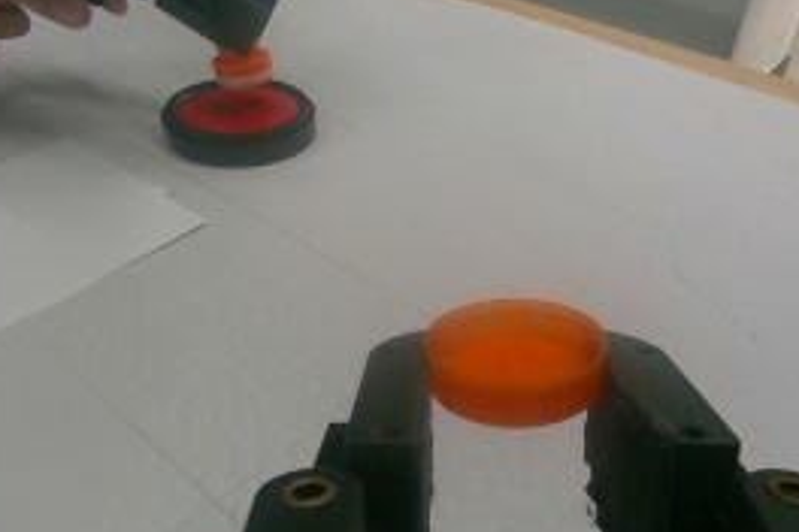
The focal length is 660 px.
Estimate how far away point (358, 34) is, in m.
0.42
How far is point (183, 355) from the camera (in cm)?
20.3
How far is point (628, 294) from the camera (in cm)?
23.9
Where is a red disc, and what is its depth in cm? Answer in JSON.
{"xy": [255, 110], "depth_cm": 30.3}
